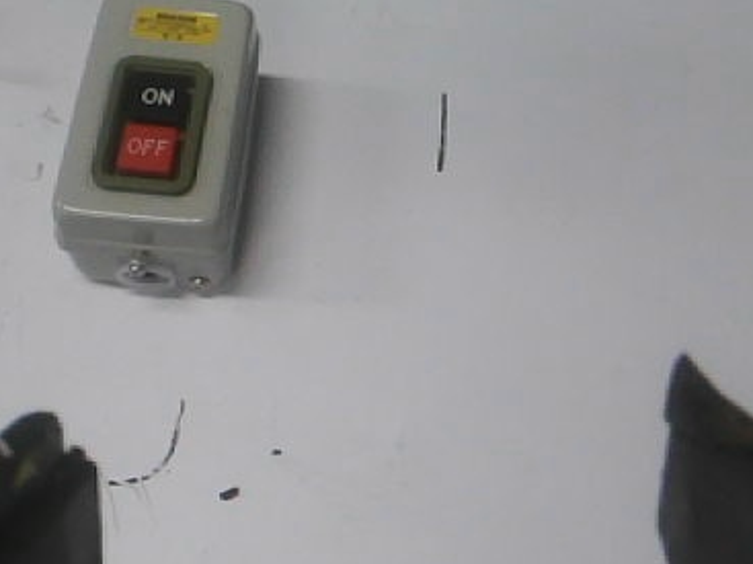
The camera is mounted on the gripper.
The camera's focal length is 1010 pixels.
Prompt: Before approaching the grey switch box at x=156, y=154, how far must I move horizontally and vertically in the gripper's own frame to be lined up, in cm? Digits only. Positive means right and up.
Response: [-6.8, -3.0]

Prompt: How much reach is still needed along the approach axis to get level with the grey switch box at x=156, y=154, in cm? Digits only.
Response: 21.5

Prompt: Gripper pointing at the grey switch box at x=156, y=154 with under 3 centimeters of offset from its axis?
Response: No.

